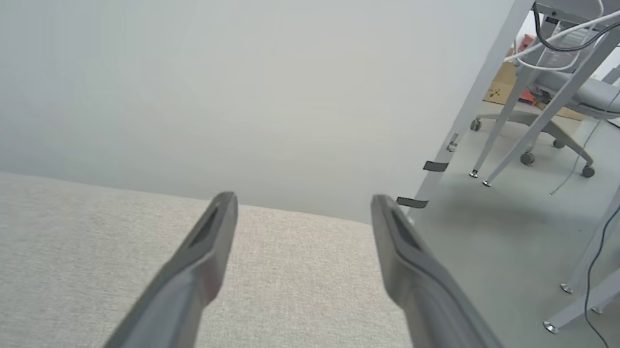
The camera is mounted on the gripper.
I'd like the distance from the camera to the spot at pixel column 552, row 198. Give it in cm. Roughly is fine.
About 165cm
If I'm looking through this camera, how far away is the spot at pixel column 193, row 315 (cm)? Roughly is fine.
About 7cm
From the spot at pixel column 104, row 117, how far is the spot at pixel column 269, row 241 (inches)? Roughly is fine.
About 16in
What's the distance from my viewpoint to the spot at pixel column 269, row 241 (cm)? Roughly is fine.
About 41cm
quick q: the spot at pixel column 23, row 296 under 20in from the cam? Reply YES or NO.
YES
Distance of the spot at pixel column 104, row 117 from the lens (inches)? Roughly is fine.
About 23in
